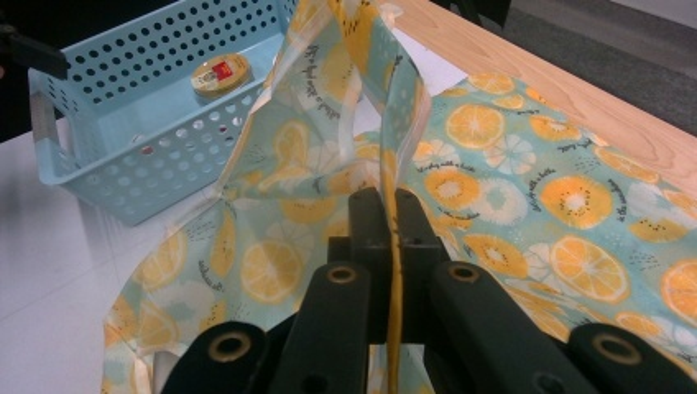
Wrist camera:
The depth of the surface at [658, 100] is 114.2 centimeters.
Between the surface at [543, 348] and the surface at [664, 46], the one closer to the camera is the surface at [543, 348].
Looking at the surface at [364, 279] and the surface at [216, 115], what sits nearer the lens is the surface at [364, 279].
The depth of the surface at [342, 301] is 6.4 centimeters.
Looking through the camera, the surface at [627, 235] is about 25.4 centimeters away.
